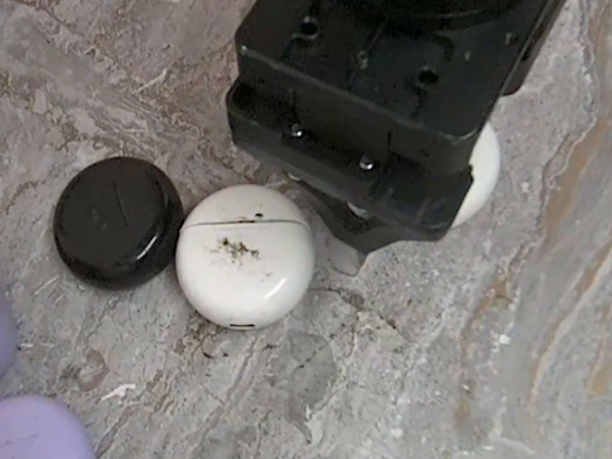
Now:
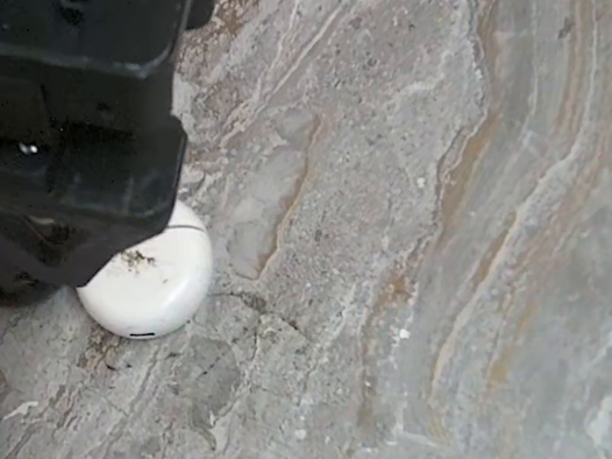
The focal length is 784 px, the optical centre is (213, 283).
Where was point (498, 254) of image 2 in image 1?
[603, 264]
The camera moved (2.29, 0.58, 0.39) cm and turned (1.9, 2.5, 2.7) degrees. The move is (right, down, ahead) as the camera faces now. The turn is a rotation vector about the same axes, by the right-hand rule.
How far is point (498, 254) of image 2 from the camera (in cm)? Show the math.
Same point in image 1: (603, 264)
Lens distortion: small
With the camera's turn undone = (603, 264) rotated by (-1.9, -2.5, -2.7) degrees = (560, 273)
Shift in x = 560 − 498 = 62 px
Pixels from centre = 560 − 213 = 347 px
Depth = (focal length × move right − pixels from centre × move ahead) ÷ shift = (784 × 2.29 − 347 × 0.39) ÷ 62 = (1795.36 − 135.33) ÷ 62 = 1660.03 ÷ 62 = 26.8 cm
